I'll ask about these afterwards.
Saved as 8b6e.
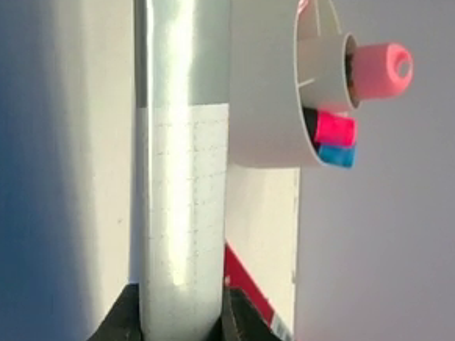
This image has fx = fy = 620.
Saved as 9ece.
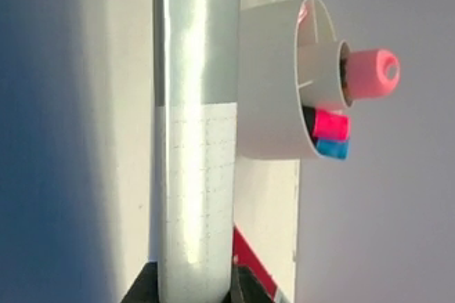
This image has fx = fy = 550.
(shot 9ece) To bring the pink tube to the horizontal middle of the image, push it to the left.
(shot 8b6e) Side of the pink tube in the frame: right.
